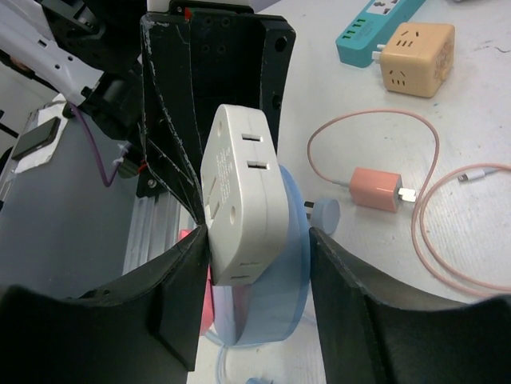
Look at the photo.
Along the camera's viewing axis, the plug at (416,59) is 31.6 cm out.
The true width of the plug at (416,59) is 8.5 cm.
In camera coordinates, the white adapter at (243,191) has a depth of 10.2 cm.
